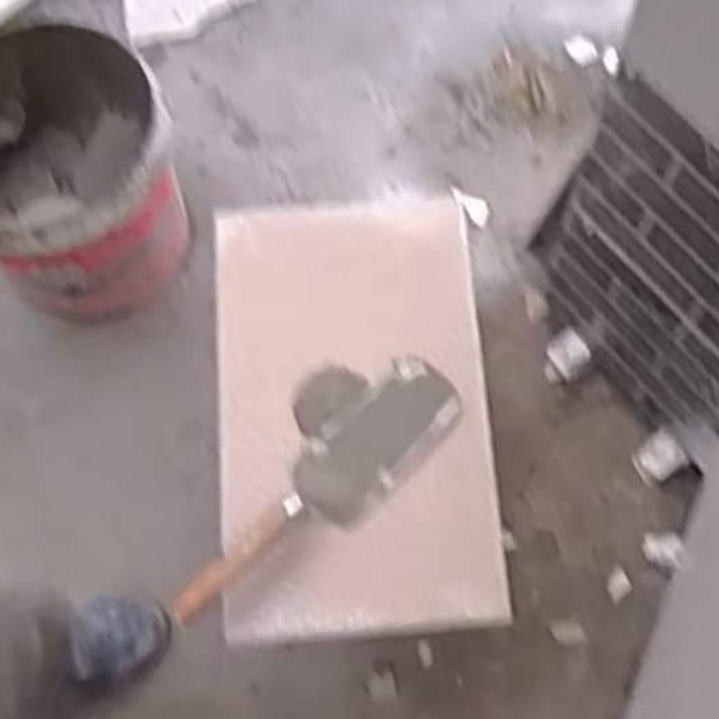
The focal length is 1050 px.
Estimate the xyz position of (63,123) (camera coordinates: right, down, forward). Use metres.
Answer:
(-0.410, -0.328, 1.460)

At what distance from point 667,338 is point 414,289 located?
320 millimetres

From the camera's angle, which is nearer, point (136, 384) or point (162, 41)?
point (136, 384)

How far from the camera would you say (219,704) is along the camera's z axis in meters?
1.40

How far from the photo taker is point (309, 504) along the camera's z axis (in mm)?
1137

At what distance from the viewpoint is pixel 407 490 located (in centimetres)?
114.0

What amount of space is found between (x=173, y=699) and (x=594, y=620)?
563 mm

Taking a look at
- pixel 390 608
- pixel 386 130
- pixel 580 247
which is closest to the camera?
pixel 390 608

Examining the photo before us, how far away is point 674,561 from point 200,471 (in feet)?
2.20

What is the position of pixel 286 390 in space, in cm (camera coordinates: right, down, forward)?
(-8.1, 3.4, 117.7)

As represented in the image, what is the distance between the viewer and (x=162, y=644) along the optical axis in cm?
140.0

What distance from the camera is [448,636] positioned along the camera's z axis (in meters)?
1.44

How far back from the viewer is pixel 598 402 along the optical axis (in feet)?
4.97

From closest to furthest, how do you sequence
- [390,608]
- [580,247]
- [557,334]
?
[390,608]
[580,247]
[557,334]

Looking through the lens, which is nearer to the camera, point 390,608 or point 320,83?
point 390,608

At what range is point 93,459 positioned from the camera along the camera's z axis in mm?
1534

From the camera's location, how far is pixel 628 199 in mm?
1119

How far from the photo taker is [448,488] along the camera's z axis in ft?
3.74

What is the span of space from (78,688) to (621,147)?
94.6 centimetres

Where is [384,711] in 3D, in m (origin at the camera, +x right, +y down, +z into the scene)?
(0.034, 0.462, 1.405)

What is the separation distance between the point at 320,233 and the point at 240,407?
0.765ft

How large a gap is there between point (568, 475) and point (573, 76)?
0.65 m

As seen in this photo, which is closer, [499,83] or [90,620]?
[90,620]
